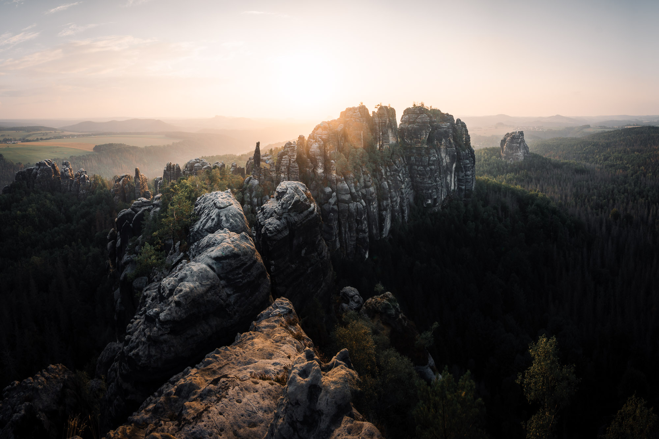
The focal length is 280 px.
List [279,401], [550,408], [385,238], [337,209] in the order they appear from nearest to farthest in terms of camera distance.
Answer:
[279,401] → [550,408] → [337,209] → [385,238]

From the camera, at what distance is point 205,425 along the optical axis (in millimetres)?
12219

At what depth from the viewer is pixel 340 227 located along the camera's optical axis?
59.9m

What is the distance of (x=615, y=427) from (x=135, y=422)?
33842 mm

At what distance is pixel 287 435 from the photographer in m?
11.7

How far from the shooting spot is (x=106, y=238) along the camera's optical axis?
69438mm

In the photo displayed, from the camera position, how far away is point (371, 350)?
26766 mm

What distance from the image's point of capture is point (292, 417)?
469 inches

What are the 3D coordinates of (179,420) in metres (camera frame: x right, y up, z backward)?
(-6.70, -9.00, -12.74)

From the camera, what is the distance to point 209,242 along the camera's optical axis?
23812 mm

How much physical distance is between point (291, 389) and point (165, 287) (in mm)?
12156

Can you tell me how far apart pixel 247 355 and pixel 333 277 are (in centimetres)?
2621

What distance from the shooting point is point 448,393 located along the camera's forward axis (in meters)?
19.9

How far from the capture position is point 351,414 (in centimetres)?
1262

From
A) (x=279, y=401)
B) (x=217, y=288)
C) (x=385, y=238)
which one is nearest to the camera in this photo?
(x=279, y=401)

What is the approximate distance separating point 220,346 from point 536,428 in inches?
1109

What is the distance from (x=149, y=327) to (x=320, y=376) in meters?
12.6

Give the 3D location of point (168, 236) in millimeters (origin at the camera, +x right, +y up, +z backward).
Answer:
(-19910, -2079, -35250)

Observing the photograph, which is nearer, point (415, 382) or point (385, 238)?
point (415, 382)

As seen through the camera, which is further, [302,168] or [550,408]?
[302,168]

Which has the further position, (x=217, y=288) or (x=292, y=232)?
(x=292, y=232)

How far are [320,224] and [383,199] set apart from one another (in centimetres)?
3623

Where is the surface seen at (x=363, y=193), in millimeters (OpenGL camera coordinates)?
(7733, 5960, -65250)
